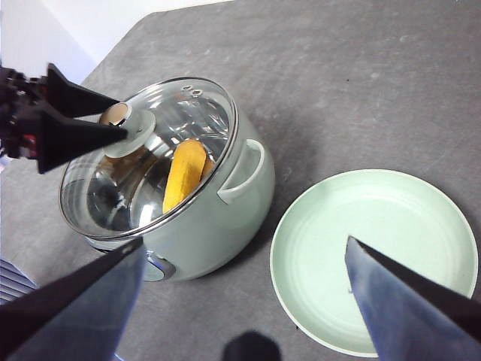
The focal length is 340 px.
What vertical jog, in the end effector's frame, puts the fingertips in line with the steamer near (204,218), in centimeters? Down by 9.2cm.
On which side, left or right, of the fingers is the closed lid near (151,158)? Left.
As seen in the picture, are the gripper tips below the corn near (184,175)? Yes.
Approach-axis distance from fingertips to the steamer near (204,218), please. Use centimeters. 19.7cm.
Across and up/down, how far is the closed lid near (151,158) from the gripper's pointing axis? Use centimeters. Left by 14.5cm; down by 8.6cm.
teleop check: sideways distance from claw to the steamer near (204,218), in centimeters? Left by 4.3cm.
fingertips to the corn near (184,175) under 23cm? No.
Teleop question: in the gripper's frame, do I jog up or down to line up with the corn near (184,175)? Down.
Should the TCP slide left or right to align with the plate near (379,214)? Right.
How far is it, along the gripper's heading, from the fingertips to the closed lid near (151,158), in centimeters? 38.3cm.
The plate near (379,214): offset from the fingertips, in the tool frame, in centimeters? Right by 15.0cm; down by 10.3cm; forward by 22.6cm.
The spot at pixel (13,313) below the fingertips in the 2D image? Yes.
